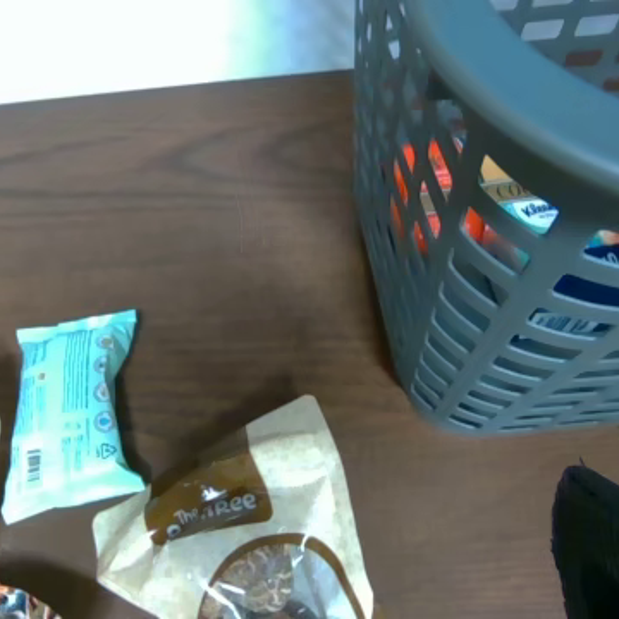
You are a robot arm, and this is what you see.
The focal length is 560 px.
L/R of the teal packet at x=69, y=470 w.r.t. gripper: Left.
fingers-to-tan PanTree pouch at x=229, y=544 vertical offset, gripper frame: 16.2 centimeters down.
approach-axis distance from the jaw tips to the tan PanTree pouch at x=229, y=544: 13.4 centimeters.
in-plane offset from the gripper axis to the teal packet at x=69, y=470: 9.9 centimeters left, 15.6 centimeters down.
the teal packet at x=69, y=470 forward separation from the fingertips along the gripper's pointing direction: 18.2 centimeters.
